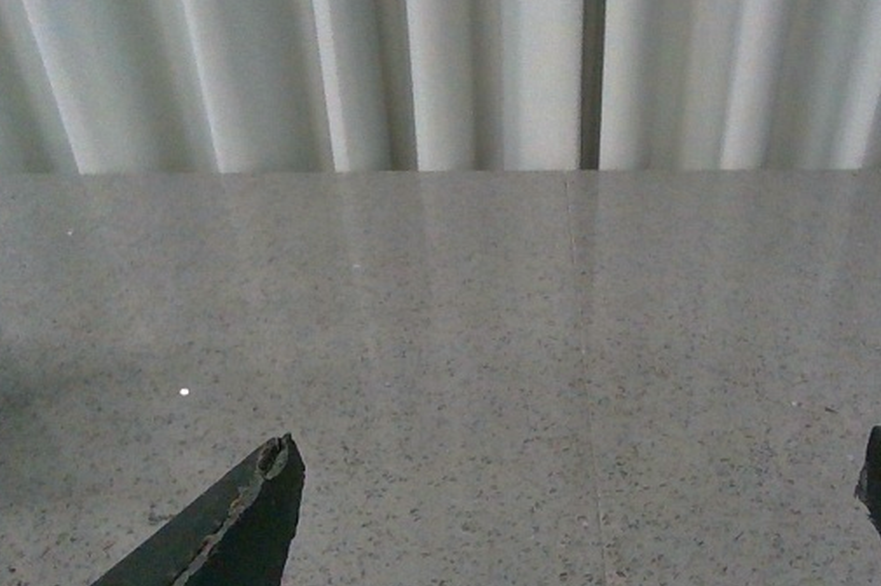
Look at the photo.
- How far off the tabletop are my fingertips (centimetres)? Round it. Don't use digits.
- sixteen centimetres
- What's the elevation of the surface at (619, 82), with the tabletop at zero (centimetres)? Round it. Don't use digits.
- eight centimetres
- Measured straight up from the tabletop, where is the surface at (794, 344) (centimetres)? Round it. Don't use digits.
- zero centimetres
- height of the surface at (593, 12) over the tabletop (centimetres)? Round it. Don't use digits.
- fourteen centimetres
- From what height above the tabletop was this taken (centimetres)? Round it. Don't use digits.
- twenty-three centimetres
